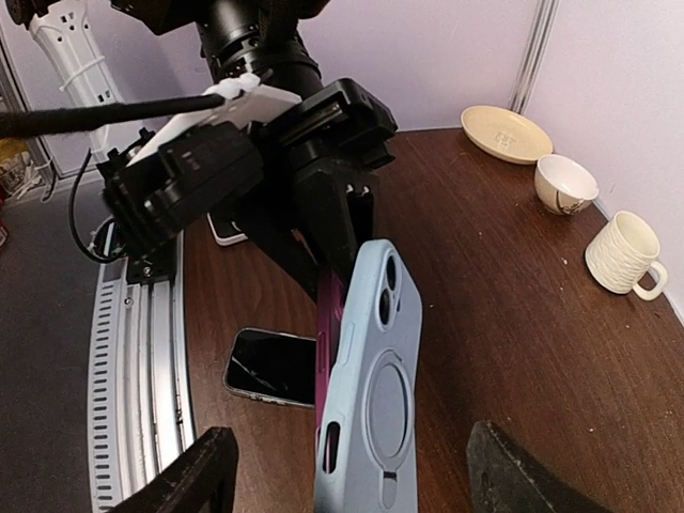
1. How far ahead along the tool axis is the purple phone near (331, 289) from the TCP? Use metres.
0.081 m.
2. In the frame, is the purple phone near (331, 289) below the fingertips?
No.
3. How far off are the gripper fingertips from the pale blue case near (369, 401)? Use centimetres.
4.1 cm.
